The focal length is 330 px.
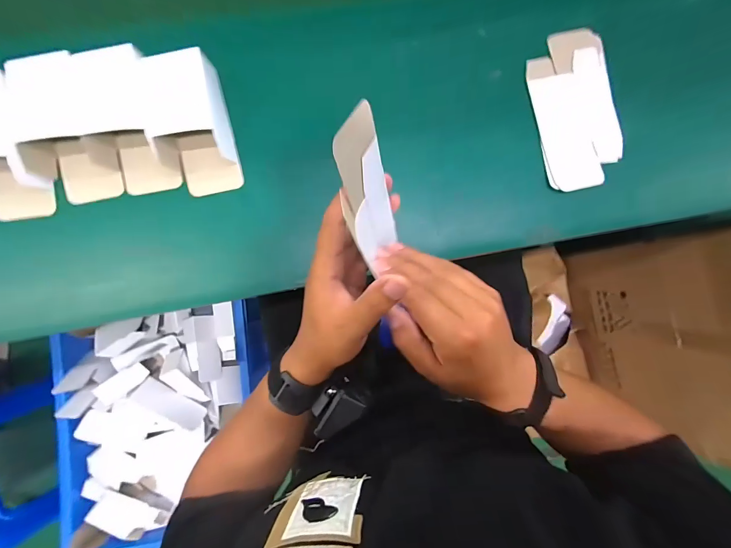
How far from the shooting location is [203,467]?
33.1 centimetres

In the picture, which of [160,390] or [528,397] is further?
[160,390]

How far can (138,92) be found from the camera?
1.155ft

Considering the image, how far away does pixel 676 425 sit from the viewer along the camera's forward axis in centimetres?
83.1

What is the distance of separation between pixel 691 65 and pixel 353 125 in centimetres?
103.5

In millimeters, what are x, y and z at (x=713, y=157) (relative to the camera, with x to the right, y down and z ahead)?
(745, -249, 702)

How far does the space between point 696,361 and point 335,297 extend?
938 mm

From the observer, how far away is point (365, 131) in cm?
23.1

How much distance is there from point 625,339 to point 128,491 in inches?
51.35

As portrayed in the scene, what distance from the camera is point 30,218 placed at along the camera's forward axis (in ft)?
1.229

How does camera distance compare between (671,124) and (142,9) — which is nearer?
(142,9)

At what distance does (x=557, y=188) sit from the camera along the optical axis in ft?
1.343

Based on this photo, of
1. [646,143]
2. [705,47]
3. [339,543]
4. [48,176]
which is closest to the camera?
[339,543]

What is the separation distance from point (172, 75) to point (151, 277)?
0.225m

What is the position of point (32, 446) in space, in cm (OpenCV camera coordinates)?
(-122.8, 63.5, 120.9)

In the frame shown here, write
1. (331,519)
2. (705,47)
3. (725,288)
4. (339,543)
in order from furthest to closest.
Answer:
(705,47), (725,288), (331,519), (339,543)

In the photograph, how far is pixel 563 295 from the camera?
1089 millimetres

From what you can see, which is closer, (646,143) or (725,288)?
(725,288)

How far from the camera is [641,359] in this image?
2.924 feet

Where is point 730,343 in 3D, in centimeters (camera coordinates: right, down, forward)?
(73.3, 14.0, 65.9)

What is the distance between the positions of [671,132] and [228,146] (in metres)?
1.040

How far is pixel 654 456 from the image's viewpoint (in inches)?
10.77

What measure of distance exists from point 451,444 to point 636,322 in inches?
33.66
